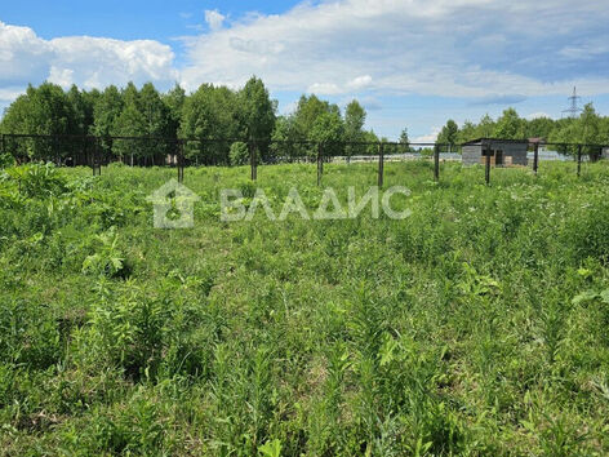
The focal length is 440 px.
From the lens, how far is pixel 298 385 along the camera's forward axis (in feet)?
12.3

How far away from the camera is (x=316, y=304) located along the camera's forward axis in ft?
17.1

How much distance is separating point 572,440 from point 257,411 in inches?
80.3

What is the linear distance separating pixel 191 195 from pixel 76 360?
6.84 m

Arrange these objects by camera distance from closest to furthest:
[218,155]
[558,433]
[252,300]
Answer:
1. [558,433]
2. [252,300]
3. [218,155]

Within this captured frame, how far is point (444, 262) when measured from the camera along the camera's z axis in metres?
6.05

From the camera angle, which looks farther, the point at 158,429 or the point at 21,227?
the point at 21,227

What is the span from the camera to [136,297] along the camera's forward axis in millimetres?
4276

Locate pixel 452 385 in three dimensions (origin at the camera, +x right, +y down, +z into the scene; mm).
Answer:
(1247, 1325, 3883)

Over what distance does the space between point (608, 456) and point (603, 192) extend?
1071 centimetres

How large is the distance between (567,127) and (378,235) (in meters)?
78.7

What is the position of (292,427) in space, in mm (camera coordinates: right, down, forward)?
(-93, 1410, 3190)

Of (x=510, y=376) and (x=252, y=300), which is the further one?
(x=252, y=300)

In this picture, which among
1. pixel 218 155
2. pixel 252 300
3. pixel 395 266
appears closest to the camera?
pixel 252 300

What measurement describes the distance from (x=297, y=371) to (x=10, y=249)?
470 cm

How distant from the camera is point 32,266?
587 cm

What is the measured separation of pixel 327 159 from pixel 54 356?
26392 mm

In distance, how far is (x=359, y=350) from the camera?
3.92 meters

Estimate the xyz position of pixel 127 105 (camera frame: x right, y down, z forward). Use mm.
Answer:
(-22527, -15650, 53675)

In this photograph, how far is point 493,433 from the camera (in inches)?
127

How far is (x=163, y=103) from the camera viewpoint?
56.7m

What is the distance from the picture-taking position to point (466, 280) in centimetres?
566

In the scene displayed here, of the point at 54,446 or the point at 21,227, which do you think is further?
the point at 21,227
